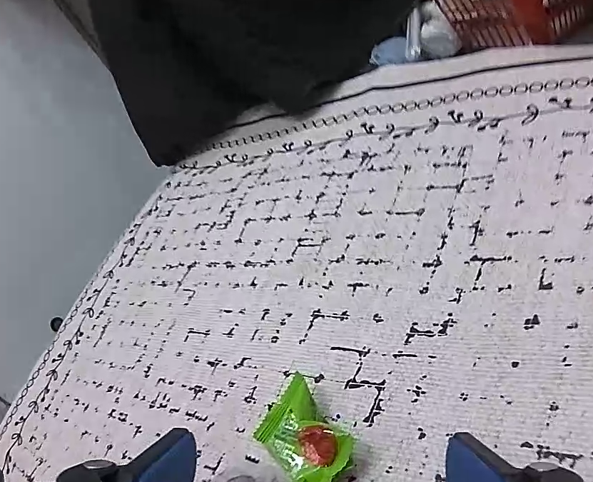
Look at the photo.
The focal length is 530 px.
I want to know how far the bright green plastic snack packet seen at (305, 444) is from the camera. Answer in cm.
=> 23
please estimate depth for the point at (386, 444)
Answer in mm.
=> 222
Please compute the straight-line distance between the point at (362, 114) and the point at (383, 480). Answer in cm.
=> 31
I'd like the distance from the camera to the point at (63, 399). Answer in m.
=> 0.42
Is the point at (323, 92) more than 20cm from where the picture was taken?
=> yes
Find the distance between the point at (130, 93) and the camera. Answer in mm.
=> 560
